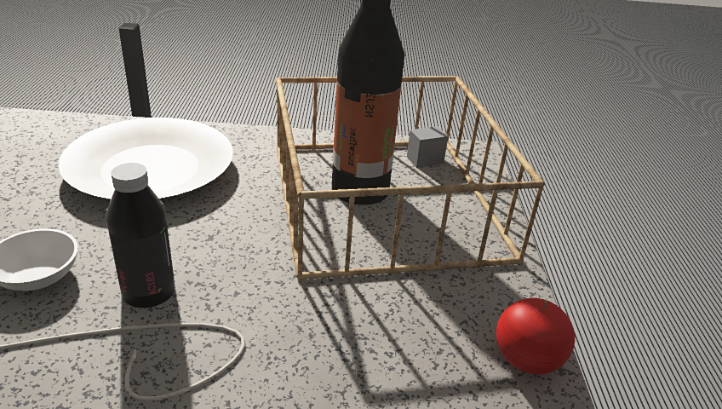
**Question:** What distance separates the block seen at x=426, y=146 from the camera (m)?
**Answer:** The camera is 0.84 m from the block seen at x=426, y=146.

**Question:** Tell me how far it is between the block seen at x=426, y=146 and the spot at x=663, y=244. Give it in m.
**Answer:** That's roughly 1.50 m.

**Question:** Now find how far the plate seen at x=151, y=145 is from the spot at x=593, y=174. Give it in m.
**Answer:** ~1.94 m

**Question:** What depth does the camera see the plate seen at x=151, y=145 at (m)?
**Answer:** The depth is 0.85 m.

